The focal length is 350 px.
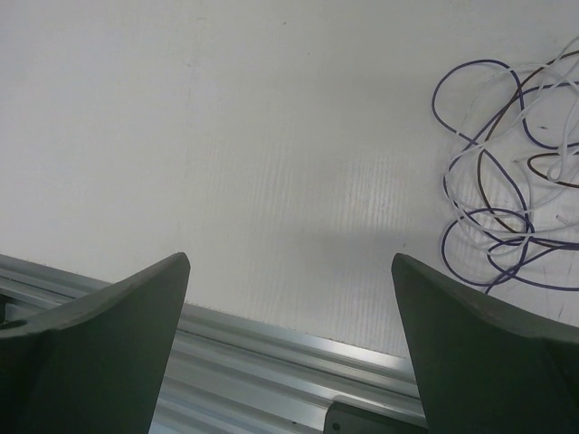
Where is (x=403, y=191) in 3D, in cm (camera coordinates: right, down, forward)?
(8.3, -1.9, 27.3)

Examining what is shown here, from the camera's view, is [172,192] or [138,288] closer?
[138,288]

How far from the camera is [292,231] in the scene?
0.303 metres

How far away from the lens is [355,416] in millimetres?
283

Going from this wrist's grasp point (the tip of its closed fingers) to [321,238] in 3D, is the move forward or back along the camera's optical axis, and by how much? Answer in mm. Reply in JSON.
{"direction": "forward", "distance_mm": 145}

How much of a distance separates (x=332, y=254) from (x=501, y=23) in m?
0.206

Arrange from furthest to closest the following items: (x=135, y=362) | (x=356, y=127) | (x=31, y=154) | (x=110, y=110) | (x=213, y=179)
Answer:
1. (x=31, y=154)
2. (x=110, y=110)
3. (x=213, y=179)
4. (x=356, y=127)
5. (x=135, y=362)

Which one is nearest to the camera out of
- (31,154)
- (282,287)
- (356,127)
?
(356,127)

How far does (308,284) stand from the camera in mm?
300

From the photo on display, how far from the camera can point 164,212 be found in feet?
1.137

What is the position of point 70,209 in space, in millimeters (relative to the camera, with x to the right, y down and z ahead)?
(-244, -6, 385)

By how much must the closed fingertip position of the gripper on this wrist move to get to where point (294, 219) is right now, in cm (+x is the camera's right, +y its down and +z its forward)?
(0.2, -1.5, 15.3)

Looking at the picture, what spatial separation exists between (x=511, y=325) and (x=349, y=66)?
25.5 centimetres

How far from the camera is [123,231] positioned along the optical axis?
0.363 metres

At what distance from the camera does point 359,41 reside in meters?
0.285

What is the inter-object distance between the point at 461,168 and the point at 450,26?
0.344 feet

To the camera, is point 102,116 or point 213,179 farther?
point 102,116

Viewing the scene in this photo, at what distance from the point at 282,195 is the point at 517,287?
0.188m

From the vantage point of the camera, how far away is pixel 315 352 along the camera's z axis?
302 millimetres

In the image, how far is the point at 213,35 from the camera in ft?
1.075

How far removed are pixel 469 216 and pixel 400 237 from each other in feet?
0.166

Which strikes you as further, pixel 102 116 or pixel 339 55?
pixel 102 116

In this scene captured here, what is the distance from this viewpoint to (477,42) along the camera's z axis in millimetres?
258

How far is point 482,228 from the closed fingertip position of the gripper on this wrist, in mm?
158

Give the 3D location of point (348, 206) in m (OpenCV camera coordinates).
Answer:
(0.044, -0.007, 0.287)

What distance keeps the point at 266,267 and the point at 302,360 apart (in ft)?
0.282

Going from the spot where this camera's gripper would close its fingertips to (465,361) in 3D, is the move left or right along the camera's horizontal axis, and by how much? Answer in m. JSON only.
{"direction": "right", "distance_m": 0.044}
